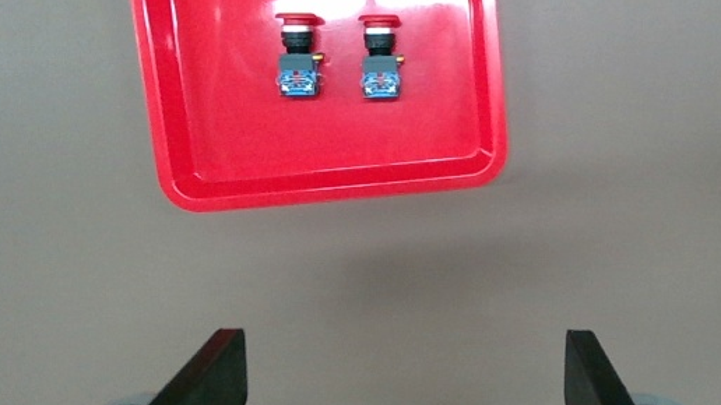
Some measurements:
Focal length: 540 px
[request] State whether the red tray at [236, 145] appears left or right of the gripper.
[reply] The red tray at [236, 145] is positioned to the gripper's left.
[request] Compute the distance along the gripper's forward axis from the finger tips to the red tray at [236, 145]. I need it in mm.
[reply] Ignoring sideways offset, the red tray at [236, 145] is ahead of the fingertips along the tool axis by 373 mm.
